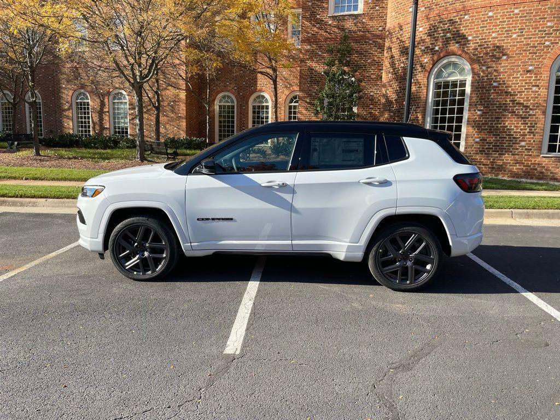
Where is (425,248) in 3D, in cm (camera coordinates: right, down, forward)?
(159, 42, 462)

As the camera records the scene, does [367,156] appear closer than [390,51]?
Yes

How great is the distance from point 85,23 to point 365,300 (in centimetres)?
1309

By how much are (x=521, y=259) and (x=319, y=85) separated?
1427 cm

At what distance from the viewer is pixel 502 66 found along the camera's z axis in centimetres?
1355

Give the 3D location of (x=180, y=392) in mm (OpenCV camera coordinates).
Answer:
(-664, 1216, 2805)

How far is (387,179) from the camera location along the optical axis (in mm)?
4504

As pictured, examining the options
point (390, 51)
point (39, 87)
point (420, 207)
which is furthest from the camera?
point (39, 87)

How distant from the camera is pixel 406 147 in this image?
15.2ft

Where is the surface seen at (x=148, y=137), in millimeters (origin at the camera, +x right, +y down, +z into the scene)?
(-7650, -4215, 24531)

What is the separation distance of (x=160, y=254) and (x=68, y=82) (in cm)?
2539

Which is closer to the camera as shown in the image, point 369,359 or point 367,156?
point 369,359

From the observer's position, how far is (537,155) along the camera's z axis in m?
13.6

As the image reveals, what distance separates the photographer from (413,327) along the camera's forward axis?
3.82 m

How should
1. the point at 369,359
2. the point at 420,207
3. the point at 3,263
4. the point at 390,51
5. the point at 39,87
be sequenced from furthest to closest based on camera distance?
the point at 39,87
the point at 390,51
the point at 3,263
the point at 420,207
the point at 369,359

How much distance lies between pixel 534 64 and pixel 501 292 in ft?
37.6

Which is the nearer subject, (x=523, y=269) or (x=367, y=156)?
(x=367, y=156)

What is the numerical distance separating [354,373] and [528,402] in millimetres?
1123

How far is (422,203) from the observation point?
4.47 meters

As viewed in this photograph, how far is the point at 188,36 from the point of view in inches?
520

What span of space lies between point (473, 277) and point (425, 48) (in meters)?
11.9

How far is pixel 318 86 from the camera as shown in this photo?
1881 cm

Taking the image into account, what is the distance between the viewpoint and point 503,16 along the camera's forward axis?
13.3 meters
